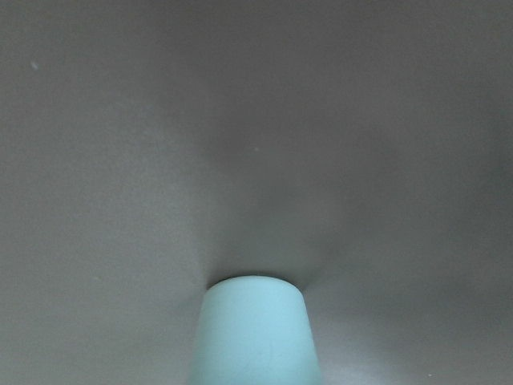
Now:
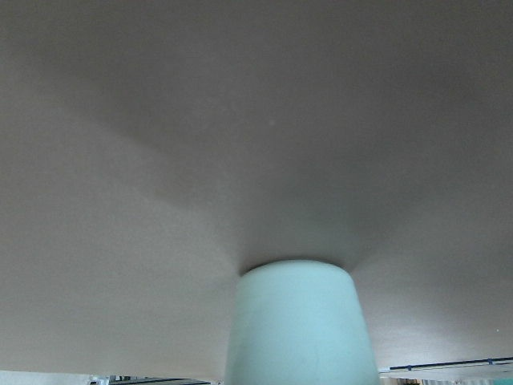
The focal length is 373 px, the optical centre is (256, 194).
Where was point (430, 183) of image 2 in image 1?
[366, 212]
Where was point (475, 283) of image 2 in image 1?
[405, 315]
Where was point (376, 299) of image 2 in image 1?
[322, 327]
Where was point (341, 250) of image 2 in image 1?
[296, 269]
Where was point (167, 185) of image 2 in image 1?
[169, 193]
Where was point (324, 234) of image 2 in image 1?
[284, 252]
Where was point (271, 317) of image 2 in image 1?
[234, 319]
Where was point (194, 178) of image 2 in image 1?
[192, 189]
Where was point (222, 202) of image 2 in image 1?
[208, 212]
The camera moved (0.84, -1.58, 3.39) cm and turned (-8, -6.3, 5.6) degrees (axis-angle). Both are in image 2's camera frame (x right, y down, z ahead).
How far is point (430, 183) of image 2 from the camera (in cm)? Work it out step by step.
Match in image 1: (366, 212)
Lens distortion: small
Without the rotation = (366, 212) rotated by (8, 6.3, -5.6) degrees = (412, 146)
Disparity in y = 146 - 183 = -37 px
Pixels from centre = 146 - 194 = -48 px
Depth = (focal length * move down - pixels from centre * move ahead) / disparity = (373 * (-1.58) - (-48) * 3.39) / (-37) = (-589.34 - (-162.72)) / (-37) = -426.62 / (-37) = 11.5 cm
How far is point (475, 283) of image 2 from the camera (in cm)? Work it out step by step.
Match in image 1: (405, 315)
Lens distortion: small
Without the rotation = (405, 315) rotated by (8, 6.3, -5.6) degrees = (458, 247)
Disparity in y = 247 - 283 = -36 px
Pixels from centre = 247 - 194 = 53 px
Depth = (focal length * move down - pixels from centre * move ahead) / disparity = (373 * (-1.58) - 53 * 3.39) / (-36) = (-589.34 - 179.67) / (-36) = -769.01 / (-36) = 21.4 cm
